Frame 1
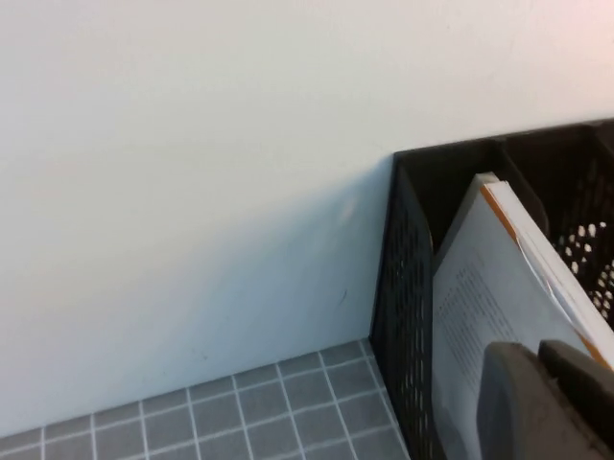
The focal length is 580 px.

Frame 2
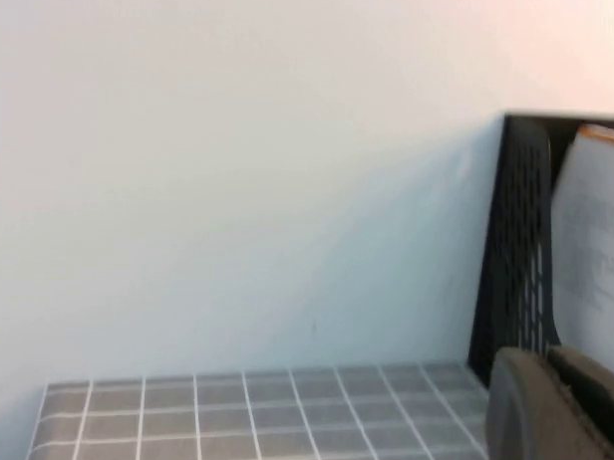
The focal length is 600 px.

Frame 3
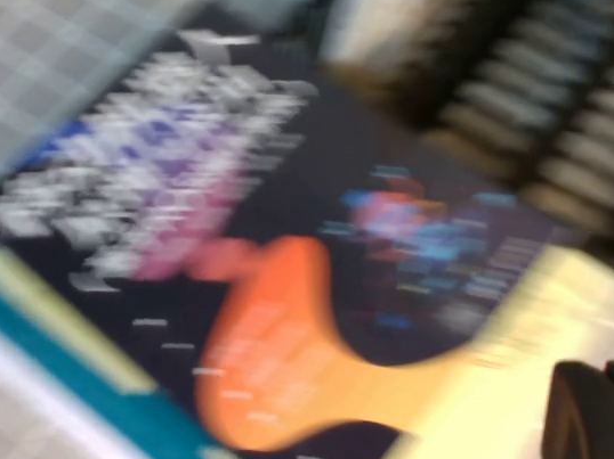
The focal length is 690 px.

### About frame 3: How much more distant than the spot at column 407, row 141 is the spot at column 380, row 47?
5.8 cm

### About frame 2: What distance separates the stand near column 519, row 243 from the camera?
58.8 cm

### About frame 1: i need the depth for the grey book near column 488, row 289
46.0 cm

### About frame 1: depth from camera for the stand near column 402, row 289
52.3 cm

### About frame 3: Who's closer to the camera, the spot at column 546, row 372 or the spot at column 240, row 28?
The spot at column 546, row 372

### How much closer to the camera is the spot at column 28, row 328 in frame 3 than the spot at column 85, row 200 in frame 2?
22.7 cm

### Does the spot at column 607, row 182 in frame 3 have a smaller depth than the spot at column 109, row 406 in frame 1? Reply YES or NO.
YES

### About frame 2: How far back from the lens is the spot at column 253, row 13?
53.2 cm

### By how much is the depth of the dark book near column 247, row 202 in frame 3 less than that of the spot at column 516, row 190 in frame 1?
12.4 cm

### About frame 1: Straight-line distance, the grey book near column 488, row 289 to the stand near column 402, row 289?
8.5 cm

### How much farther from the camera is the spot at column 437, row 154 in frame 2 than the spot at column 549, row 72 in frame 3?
18.3 cm

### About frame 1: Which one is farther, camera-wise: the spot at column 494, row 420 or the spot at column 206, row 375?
The spot at column 206, row 375

